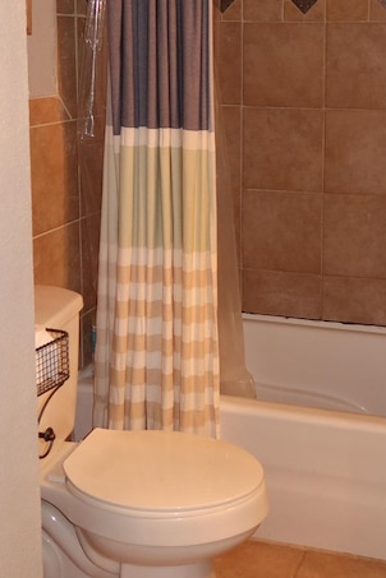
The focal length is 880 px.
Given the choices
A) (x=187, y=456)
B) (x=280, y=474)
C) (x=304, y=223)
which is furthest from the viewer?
(x=304, y=223)

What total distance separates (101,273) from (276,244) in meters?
0.95

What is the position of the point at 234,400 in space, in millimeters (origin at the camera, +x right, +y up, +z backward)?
(122, -315, -2597)

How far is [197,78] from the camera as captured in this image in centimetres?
221

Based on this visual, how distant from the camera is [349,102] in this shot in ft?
9.84

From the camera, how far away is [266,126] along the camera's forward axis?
3134mm

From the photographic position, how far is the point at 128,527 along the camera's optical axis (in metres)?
2.02

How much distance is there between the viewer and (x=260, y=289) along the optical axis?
3.32 m

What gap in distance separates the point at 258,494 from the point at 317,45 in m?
1.62

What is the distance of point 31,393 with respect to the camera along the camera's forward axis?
1650mm

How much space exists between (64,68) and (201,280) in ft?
2.54

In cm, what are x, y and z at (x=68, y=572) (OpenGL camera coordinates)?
(-31, -71, -239)

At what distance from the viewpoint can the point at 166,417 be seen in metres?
2.49

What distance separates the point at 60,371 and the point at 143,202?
1.73ft

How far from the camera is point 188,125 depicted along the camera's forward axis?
7.37 ft

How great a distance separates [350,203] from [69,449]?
1.36m

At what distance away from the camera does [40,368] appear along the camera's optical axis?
1996 millimetres

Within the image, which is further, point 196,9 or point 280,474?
point 280,474

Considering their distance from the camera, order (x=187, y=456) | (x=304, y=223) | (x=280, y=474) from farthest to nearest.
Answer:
(x=304, y=223) → (x=280, y=474) → (x=187, y=456)

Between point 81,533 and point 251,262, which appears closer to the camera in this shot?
point 81,533

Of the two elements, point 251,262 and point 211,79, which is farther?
point 251,262

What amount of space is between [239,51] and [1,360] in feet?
6.26

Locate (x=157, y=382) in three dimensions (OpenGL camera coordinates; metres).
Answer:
(-0.10, -0.25, -2.51)
